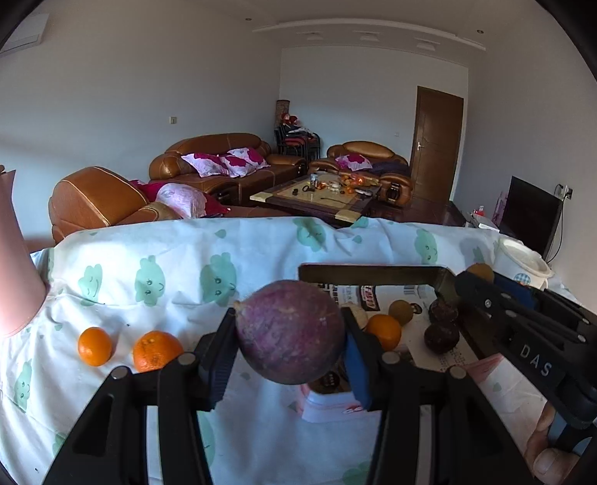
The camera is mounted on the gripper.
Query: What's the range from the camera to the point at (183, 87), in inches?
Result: 84.8 inches.
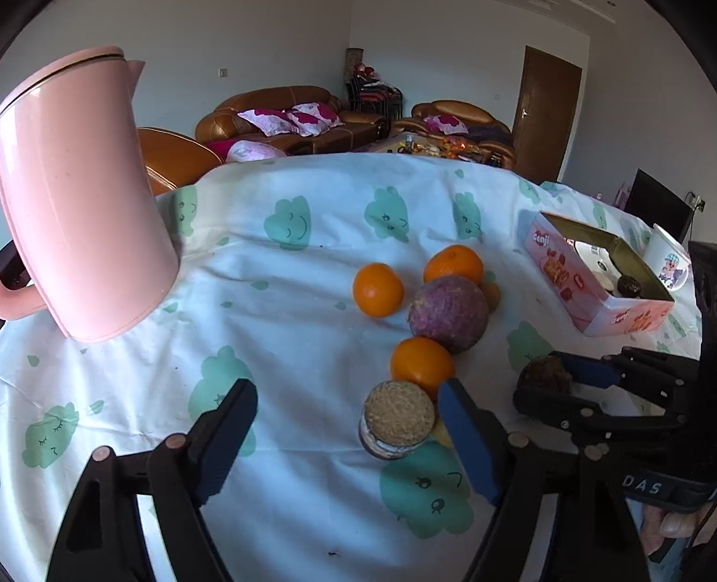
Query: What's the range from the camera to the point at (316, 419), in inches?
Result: 5.4 inches.
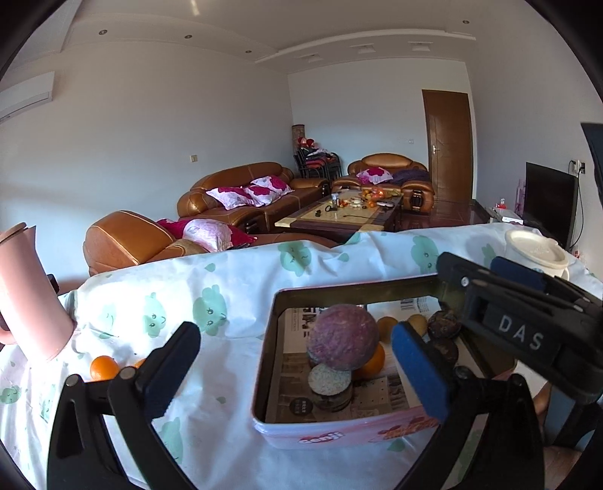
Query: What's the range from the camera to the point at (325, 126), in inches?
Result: 154.5 inches.
